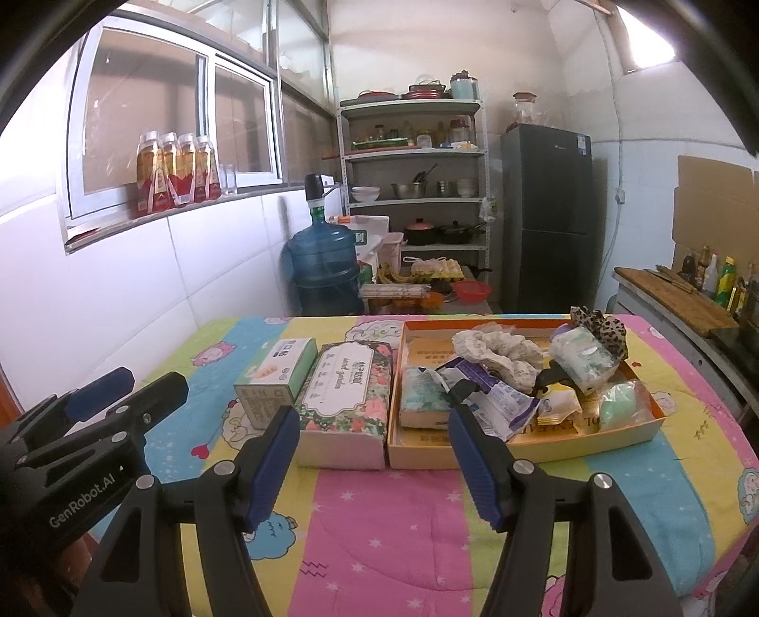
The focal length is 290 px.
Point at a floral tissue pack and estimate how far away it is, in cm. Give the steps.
Location: (347, 394)
Edge pixels: (296, 401), (389, 406)
Size in the image = √((389 - 296)² + (406 - 401)²) = 93 px
True size ≈ 8.2 cm
Depth = focal length · true size / size in the image = 290 · 8.2 / 93 = 25.6 cm
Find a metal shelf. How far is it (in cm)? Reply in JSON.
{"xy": [417, 201], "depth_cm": 185.5}
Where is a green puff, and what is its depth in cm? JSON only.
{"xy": [619, 408], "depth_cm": 20.3}
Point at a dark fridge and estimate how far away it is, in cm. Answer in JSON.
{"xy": [548, 213], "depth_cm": 155.2}
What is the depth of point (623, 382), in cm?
26.4
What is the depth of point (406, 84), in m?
1.66
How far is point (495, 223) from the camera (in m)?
2.04
